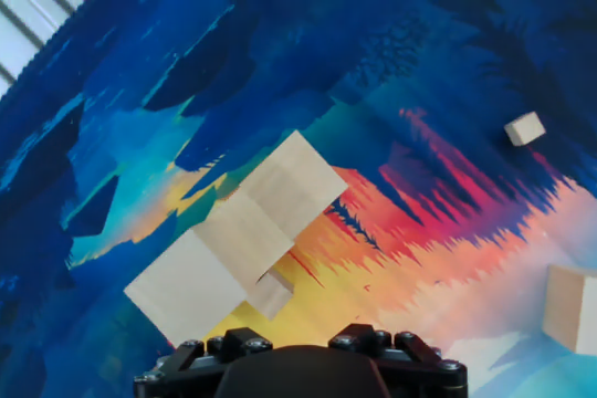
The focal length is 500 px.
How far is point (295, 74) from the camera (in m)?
0.46
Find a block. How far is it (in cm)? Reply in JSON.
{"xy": [293, 186], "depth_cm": 40.6}
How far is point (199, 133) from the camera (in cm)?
45.9
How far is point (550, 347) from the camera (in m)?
0.48
